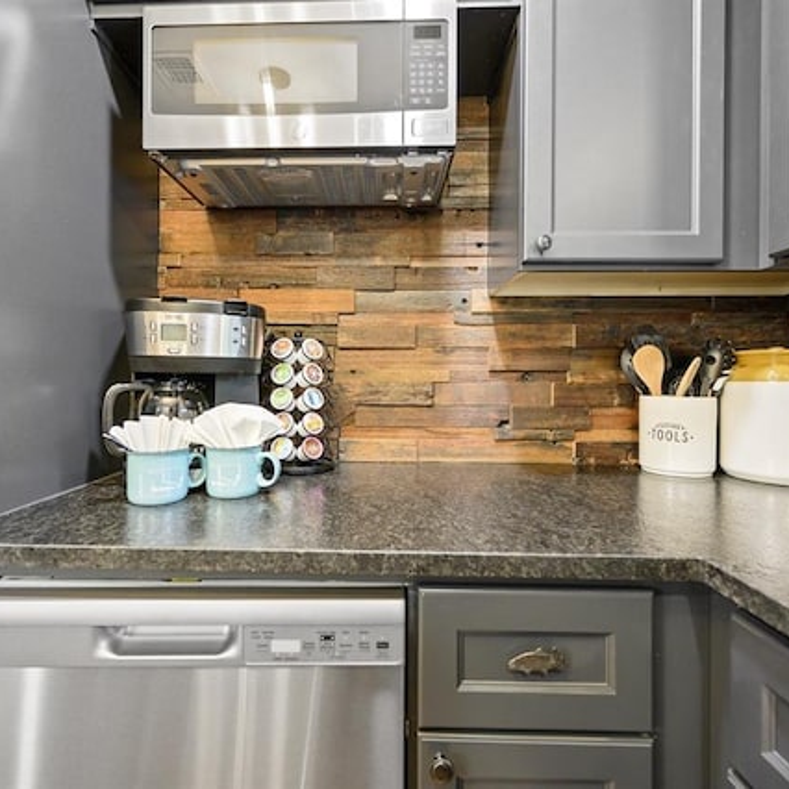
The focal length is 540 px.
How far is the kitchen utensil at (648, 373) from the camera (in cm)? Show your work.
Edges: (651, 343), (651, 395)
Physical size ≈ 12.4 cm
Size in the image = 395 − 343 = 52 px
Distance from the camera = focal length × physical size ÷ size in the image = 540 × 12.4 ÷ 52 = 128.8 cm
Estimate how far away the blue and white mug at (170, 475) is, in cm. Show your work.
Edges: (124, 478), (205, 478)
Physical size ≈ 13.6 cm
Size in the image = 205 − 124 = 81 px
Distance from the camera = focal length × physical size ÷ size in the image = 540 × 13.6 ÷ 81 = 90.7 cm
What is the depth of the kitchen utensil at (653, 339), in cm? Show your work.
Edges: (625, 343), (672, 362)
Physical size ≈ 12.5 cm
Size in the image = √((672 − 625)² + (362 − 343)²) = 51 px
Distance from the camera = focal length × physical size ÷ size in the image = 540 × 12.5 ÷ 51 = 132.4 cm
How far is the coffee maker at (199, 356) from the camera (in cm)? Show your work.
Edges: (102, 396), (260, 396)
Physical size ≈ 32.1 cm
Size in the image = 260 − 102 = 158 px
Distance from the camera = focal length × physical size ÷ size in the image = 540 × 32.1 ÷ 158 = 109.7 cm
